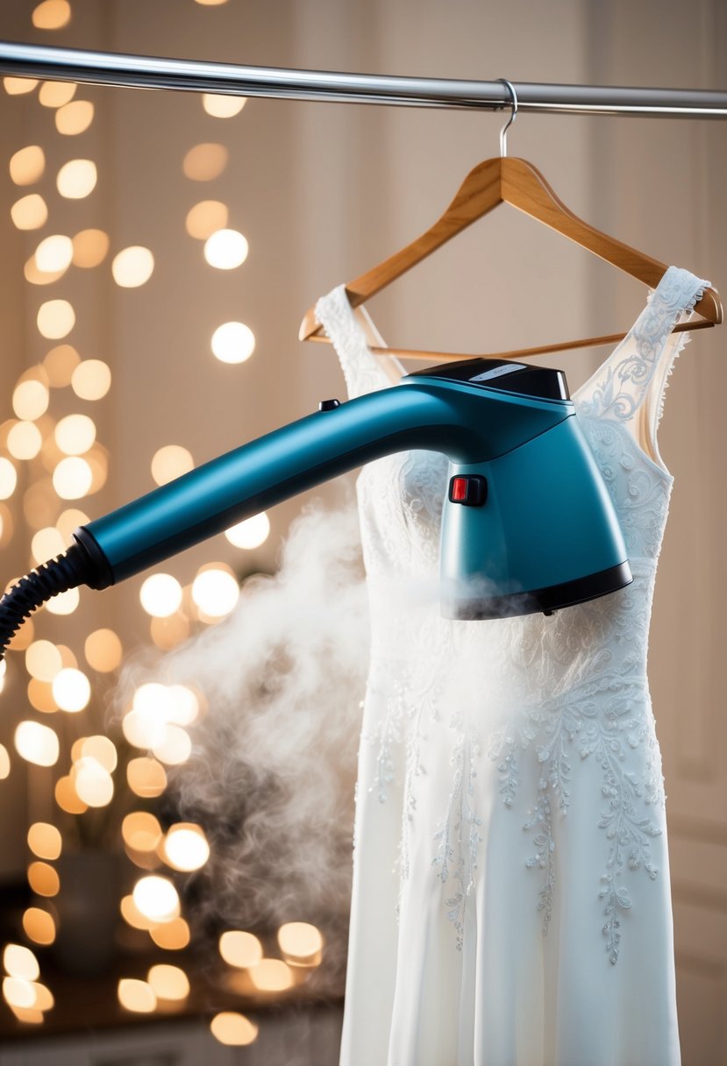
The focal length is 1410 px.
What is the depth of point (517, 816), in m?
1.408
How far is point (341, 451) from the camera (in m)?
1.087
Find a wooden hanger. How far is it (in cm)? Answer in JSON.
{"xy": [535, 205], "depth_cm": 146.1}
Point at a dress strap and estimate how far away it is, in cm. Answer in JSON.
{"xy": [643, 360], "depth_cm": 142.0}
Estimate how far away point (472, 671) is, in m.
1.466
